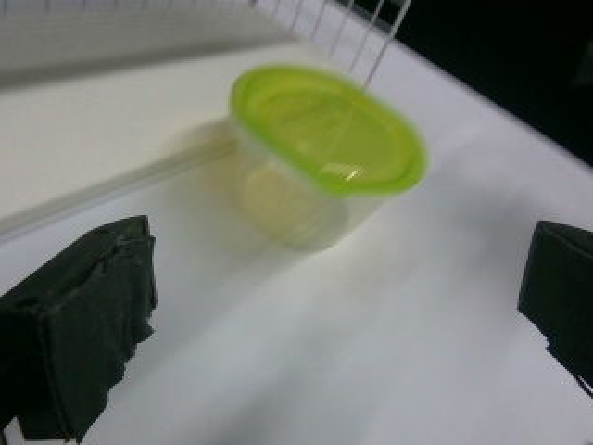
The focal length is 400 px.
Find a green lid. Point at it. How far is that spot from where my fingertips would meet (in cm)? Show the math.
Where the fingertips would meet: pixel (334, 249), depth ≈ 11.4 cm
Green lid: pixel (345, 141), depth ≈ 22.2 cm
Ahead = object depth - fingertip depth = 22.2 - 11.4 = 10.8 cm
Right of the fingertips ≈ 1.5 cm
Down from the fingertips ≈ -5.2 cm
Straight-line distance = √(ahead² + right² + down²) = √(10.8² + 1.5² + (-5.2)²) = 12.1 cm
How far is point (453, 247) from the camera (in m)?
0.273
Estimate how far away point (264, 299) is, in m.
0.192
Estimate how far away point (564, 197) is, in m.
0.393
